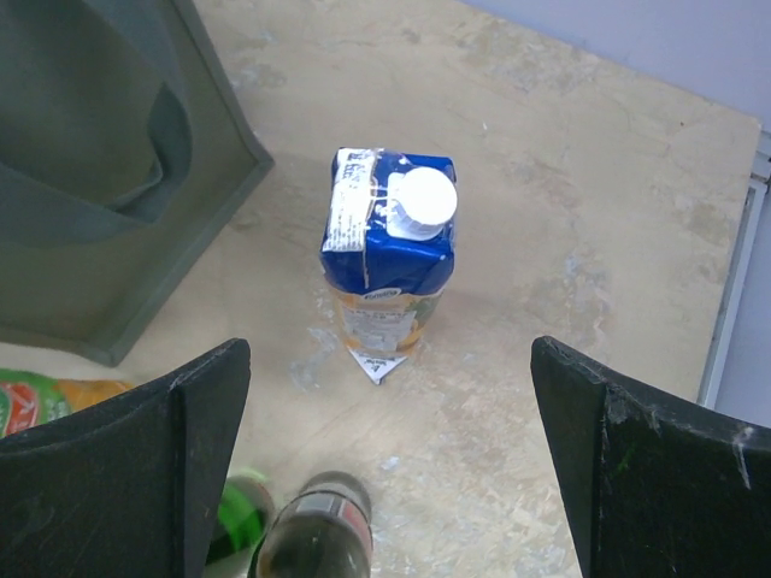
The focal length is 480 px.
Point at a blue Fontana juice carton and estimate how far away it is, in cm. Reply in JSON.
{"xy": [389, 235], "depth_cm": 22.0}
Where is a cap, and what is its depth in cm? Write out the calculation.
Location: (424, 199)
Endpoints: (421, 240), (424, 168)
Span in pixels = √((424 - 421)² + (240 - 168)²) = 72 px
Real span ≈ 3.4 cm
Depth = focal length · real span / span in pixels = 480 · 3.4 / 72 = 22.7 cm
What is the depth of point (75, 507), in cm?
6.8
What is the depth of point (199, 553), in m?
0.110
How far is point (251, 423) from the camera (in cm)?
41.9
